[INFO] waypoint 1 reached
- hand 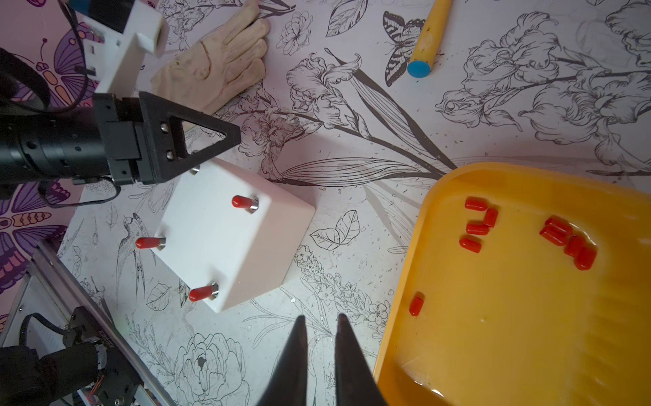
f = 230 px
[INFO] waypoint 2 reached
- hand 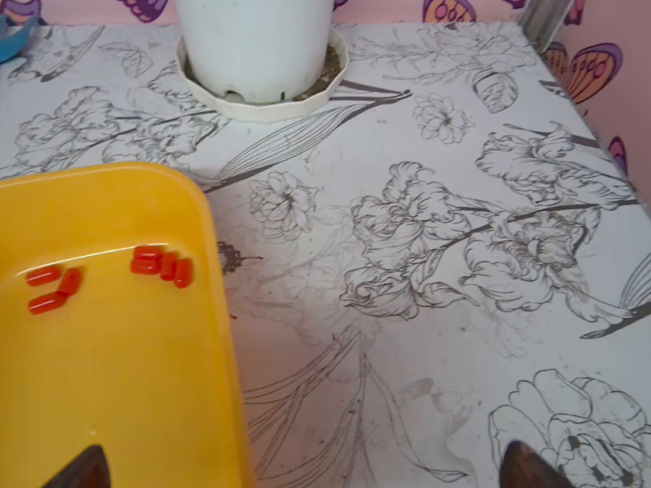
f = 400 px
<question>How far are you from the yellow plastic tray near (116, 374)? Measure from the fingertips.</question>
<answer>approximately 176 mm</answer>
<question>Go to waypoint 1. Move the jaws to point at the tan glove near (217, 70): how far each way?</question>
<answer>171 mm to the left, 97 mm up</answer>
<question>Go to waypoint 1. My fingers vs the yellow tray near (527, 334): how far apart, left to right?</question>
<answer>188 mm to the right</answer>
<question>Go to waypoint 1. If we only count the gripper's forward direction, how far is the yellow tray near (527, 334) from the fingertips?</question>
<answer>approximately 74 mm</answer>
